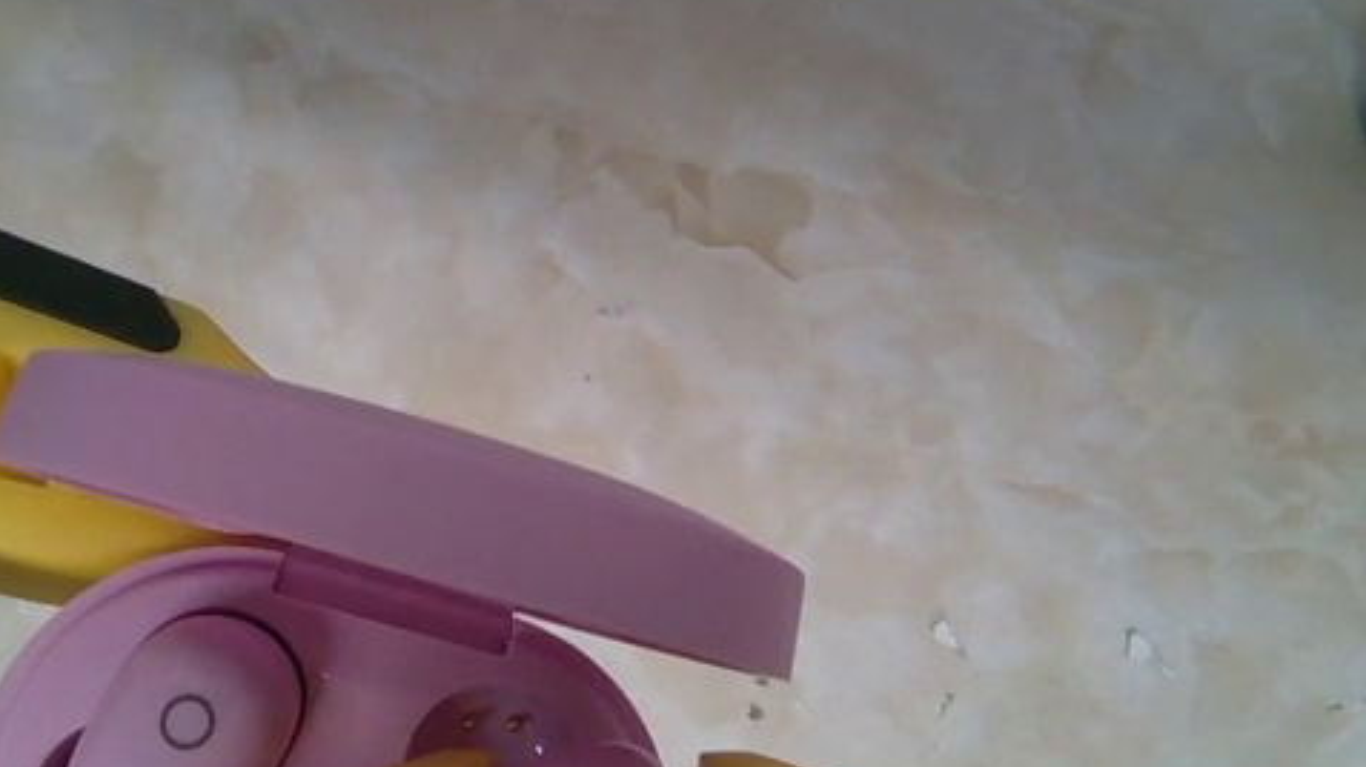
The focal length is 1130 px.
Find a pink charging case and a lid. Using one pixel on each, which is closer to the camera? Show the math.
Pink charging case: at (219, 685), depth ~ 8.9 cm
Lid: at (465, 513), depth ~ 6.8 cm
Comparison: 6.8 < 8.9
Closer: lid
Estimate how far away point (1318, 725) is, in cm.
29.6
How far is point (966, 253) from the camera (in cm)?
31.0
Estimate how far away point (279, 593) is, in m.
0.096
